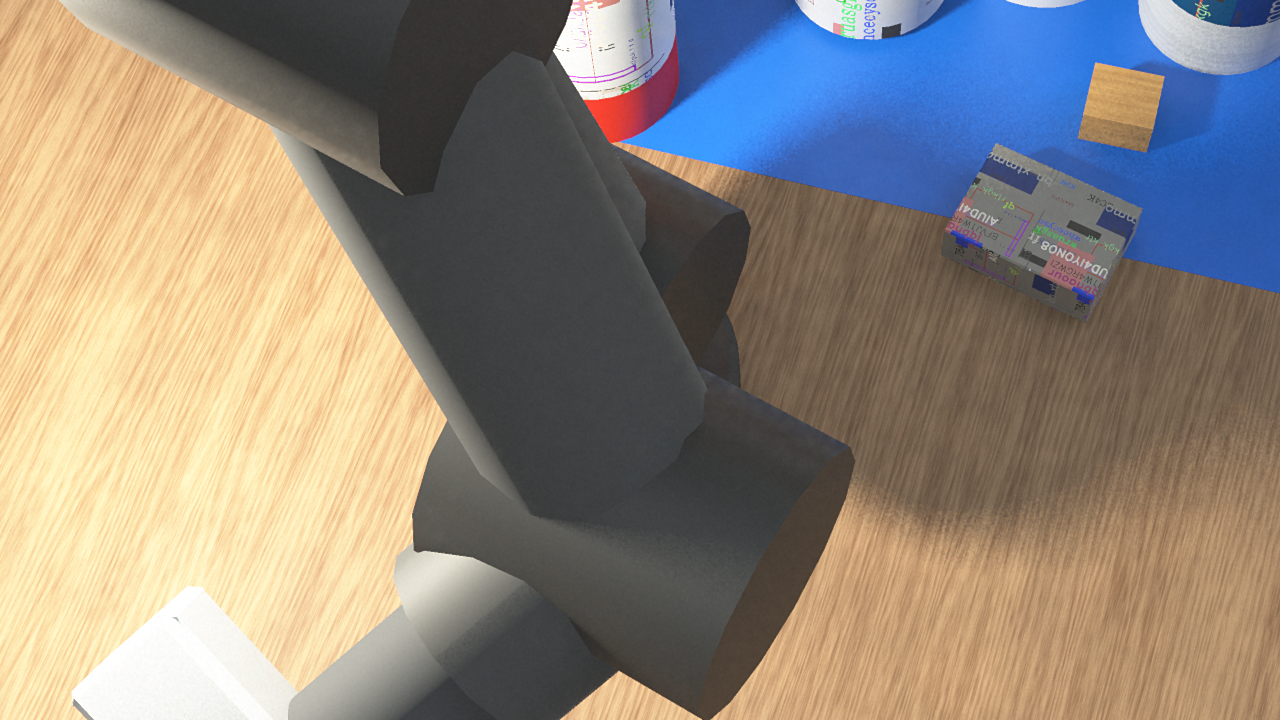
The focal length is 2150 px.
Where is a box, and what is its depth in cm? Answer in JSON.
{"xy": [1040, 232], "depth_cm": 96.2}
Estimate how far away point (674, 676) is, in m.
0.636
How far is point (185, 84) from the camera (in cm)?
105.4
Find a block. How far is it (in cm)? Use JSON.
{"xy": [1121, 107], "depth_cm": 99.1}
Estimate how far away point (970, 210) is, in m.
0.969
